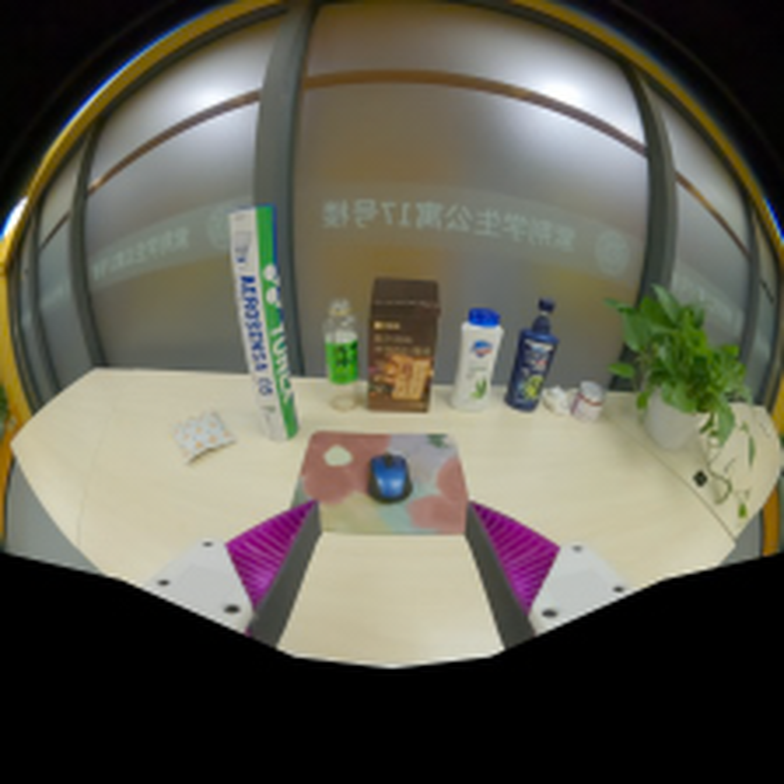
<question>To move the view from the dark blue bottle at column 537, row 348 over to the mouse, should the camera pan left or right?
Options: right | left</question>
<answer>left</answer>
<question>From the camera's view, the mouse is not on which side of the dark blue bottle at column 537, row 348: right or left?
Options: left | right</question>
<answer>right</answer>
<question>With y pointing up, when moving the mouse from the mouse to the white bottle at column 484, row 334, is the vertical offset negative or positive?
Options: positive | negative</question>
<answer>positive</answer>
